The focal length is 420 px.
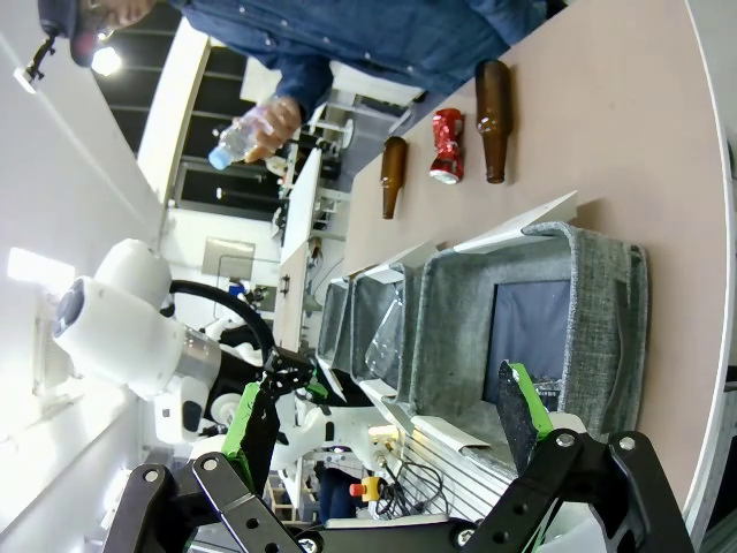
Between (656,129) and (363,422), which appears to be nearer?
(656,129)

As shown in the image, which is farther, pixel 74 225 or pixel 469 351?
pixel 74 225

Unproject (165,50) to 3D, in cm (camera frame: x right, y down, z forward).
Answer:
(-264.6, -296.1, 427.8)

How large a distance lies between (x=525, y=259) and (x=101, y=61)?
419.5 centimetres

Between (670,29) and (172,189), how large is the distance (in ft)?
18.039

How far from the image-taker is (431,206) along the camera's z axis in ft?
2.595

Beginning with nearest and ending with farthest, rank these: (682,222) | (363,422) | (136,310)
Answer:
(682,222)
(136,310)
(363,422)

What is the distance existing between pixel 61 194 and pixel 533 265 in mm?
2872

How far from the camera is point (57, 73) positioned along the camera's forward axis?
1.704 m

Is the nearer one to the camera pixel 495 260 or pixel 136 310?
pixel 136 310

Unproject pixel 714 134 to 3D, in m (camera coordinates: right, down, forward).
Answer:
(0.293, -0.128, 0.257)

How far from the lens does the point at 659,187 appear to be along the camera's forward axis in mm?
319

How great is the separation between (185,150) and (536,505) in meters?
5.649

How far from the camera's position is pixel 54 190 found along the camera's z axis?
2.066 metres

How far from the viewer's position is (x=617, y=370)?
304 millimetres

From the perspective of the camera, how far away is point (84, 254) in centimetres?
272.2

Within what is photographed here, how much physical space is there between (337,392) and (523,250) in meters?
0.741

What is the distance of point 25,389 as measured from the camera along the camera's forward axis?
180.2 centimetres

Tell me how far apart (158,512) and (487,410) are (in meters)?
0.492

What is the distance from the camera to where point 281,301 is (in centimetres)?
261.8

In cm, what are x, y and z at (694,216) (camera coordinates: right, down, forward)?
(27.4, -5.7, 28.0)

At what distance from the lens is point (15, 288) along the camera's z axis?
1.699 metres

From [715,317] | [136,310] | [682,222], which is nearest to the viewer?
[715,317]
